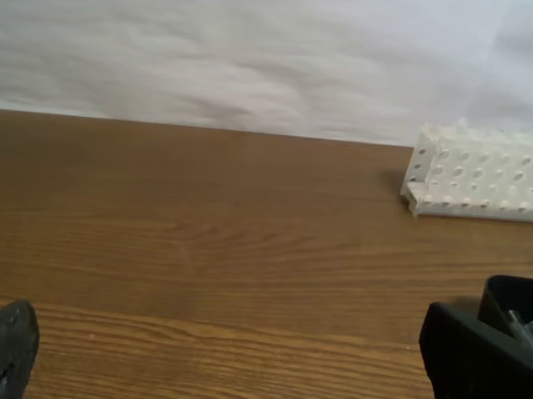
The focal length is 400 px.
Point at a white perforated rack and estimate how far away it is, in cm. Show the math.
Position in the image: (484, 173)
Opposite edges: (497, 218), (503, 133)
Size in pixels = sqrt((503 - 497)^2 + (218 - 133)^2) = 85 px
True size ≈ 9.9 cm
Depth = focal length * true size / size in pixels = 400 * 9.9 / 85 = 46.6 cm
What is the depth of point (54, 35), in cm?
59.3
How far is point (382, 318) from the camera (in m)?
0.323
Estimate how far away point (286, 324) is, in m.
0.312
